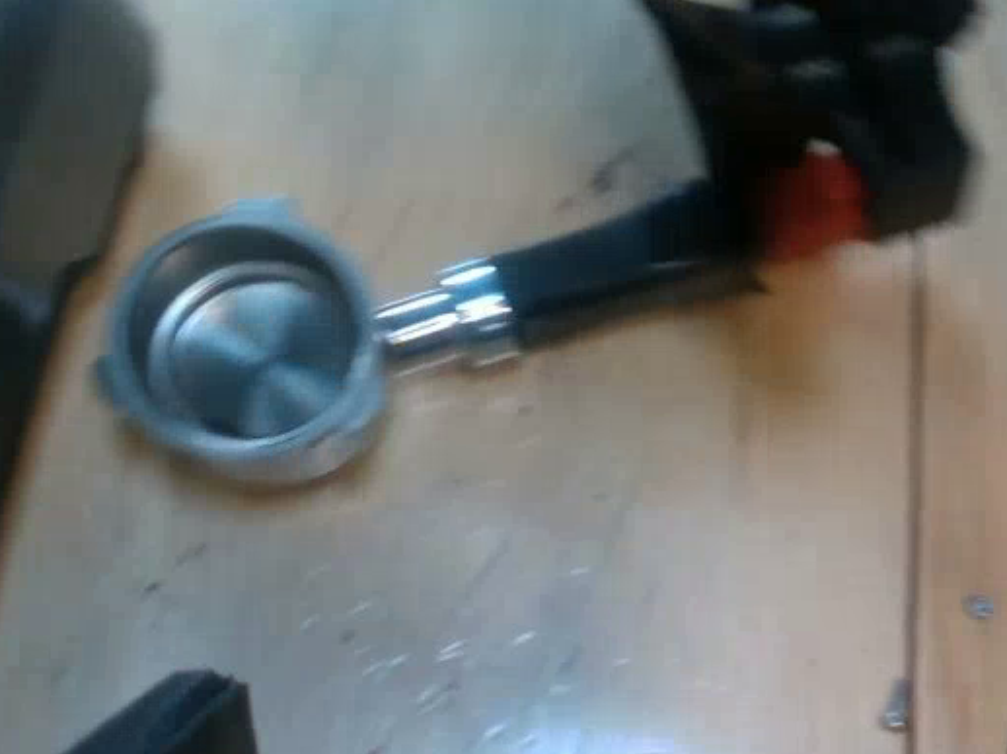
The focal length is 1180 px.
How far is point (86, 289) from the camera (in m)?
0.310
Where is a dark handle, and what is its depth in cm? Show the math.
Location: (561, 283)
Endpoints: (510, 302), (727, 220)
Size in the image = sqrt((727 - 510)**2 + (302 - 220)**2) = 232 px
Real size ~ 6.0 cm
Distance = focal length * real size / size in the image = 1180 * 6.0 / 232 = 30.5 cm
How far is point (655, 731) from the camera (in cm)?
27.9
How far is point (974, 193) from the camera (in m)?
0.346
